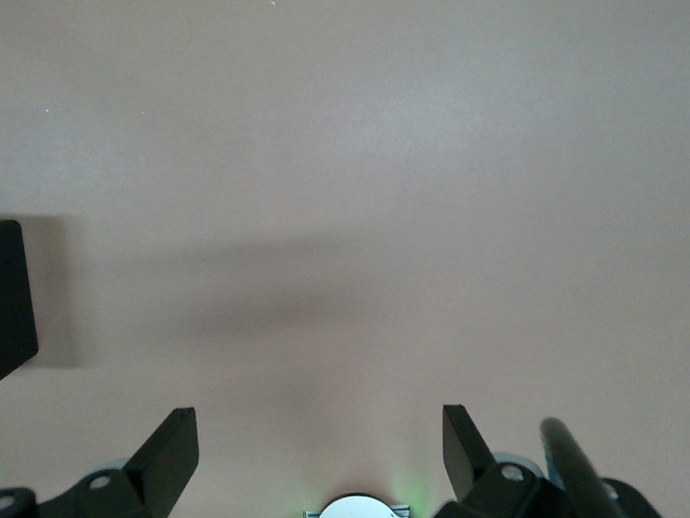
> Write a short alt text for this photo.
Black gripper parts in front of a bare, pale surface with soft shadows.
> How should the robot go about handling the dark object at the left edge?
It should move the camera to see the whole object first, since only part of it is in view.
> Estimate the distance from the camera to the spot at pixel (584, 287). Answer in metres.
The depth is 0.647 m.
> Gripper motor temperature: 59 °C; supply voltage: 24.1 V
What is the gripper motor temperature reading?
The gripper motor temperature is 59 °C.
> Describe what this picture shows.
A plain, pale grey-beige surface fills most of the view, with black gripper parts along the bottom, a white rounded object at the bottom edge and a dark object at the left edge.
